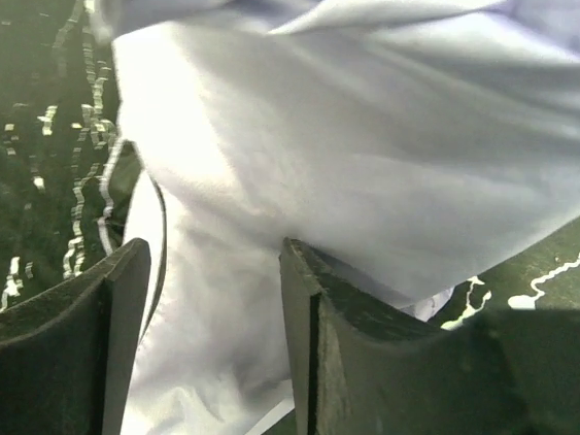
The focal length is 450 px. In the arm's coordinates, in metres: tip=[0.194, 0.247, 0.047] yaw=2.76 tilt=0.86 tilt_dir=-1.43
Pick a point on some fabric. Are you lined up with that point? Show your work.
Fabric: at (412, 90)
Where the gripper would land if lowered straight down: (239, 235)
Gap right in the picture ≈ 0.057 m
Gap up in the picture ≈ 0.051 m
Picture right, in the arm's axes = (cos(yaw), sin(yaw)) = (cos(2.76), sin(2.76)) = (-0.928, 0.372)
Picture up, in the arm's axes = (-sin(yaw), cos(yaw)) = (-0.372, -0.928)
Move = gap right · picture right + gap up · picture up = 0.057 · (-0.928, 0.372) + 0.051 · (-0.372, -0.928) = (-0.072, -0.026) m
Target = tip + move = (0.194, 0.247) + (-0.072, -0.026) = (0.122, 0.221) m
Distance to move = √((-0.072)² + (-0.026)²) = 0.077 m
Lined up (within 0.02 m)? 0.077 ≥ 0.02, so no
